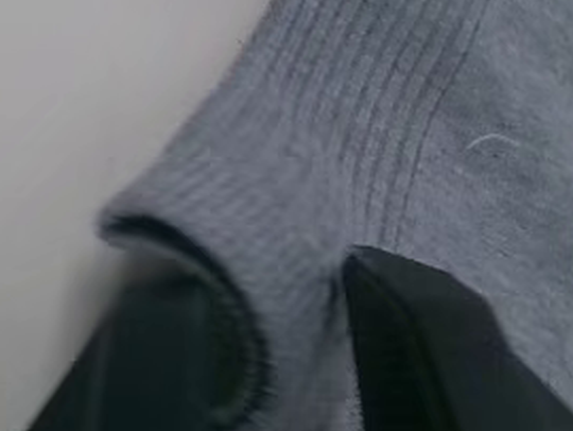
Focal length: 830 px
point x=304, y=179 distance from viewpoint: 11 centimetres
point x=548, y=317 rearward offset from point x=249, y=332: 4 centimetres
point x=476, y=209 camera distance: 13 centimetres
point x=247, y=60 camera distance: 13 centimetres
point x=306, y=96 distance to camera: 13 centimetres
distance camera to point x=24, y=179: 10 centimetres
